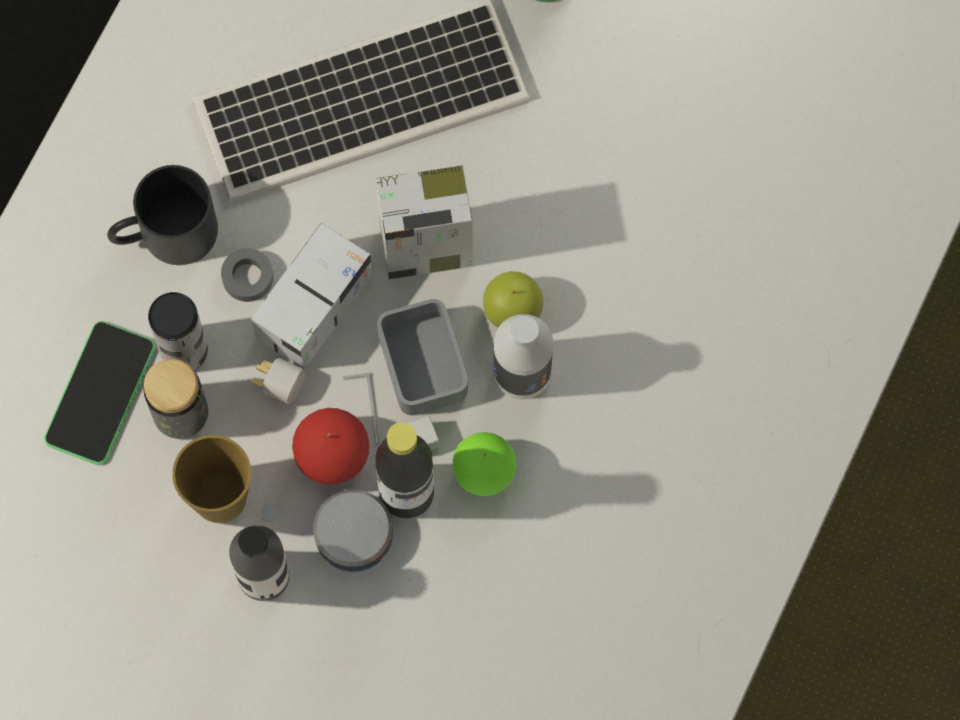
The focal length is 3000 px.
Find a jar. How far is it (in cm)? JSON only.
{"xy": [175, 399], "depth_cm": 317.2}
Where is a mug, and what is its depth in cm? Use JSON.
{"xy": [171, 216], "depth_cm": 334.9}
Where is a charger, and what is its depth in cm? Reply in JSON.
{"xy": [280, 379], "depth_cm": 326.0}
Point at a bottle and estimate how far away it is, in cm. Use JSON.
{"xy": [259, 563], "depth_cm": 309.9}
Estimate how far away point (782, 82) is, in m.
3.400
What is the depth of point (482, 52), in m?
3.391
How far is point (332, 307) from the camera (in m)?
3.247
